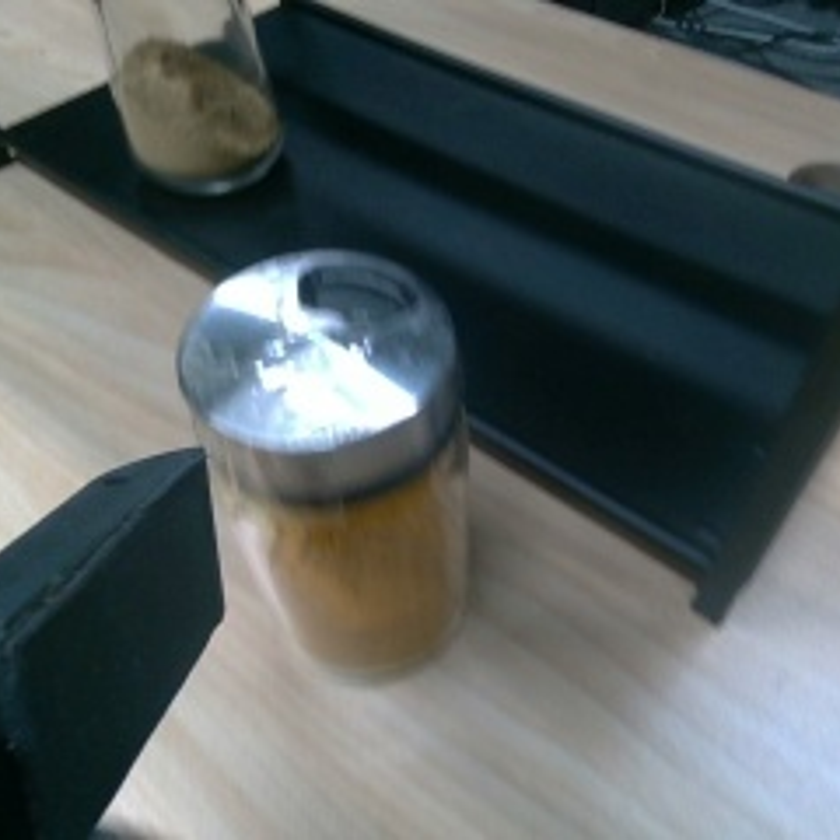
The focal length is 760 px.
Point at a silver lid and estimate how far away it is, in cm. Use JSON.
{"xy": [320, 386], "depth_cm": 14.2}
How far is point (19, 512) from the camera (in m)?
0.23
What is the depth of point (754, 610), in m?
0.21
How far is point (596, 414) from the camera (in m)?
0.25
